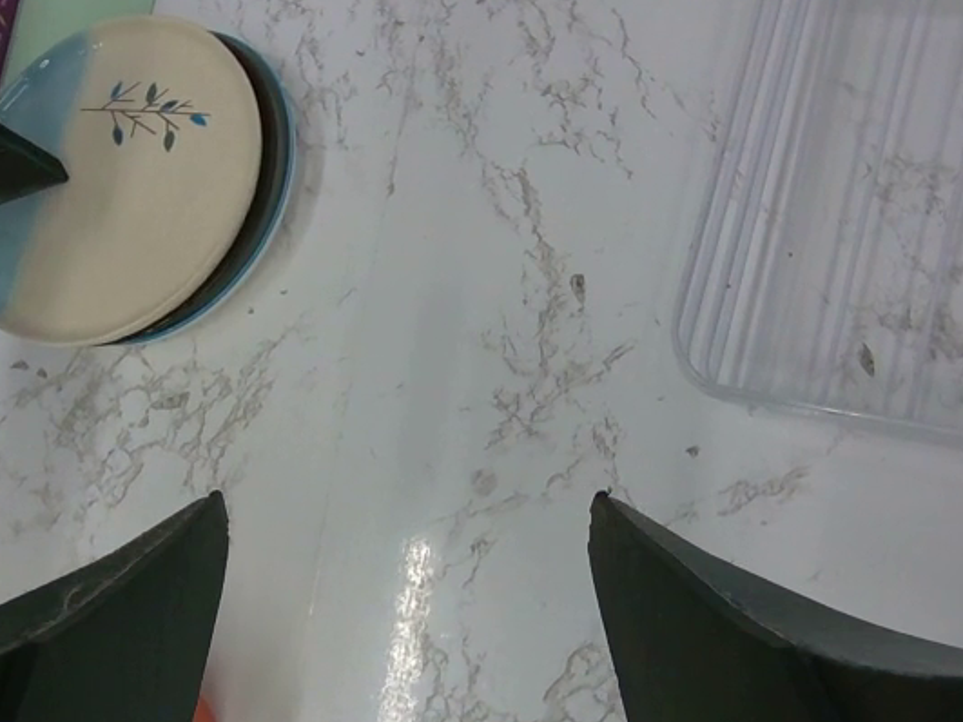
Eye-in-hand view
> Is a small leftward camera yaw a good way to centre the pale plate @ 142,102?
yes
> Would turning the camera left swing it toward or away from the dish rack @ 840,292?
away from
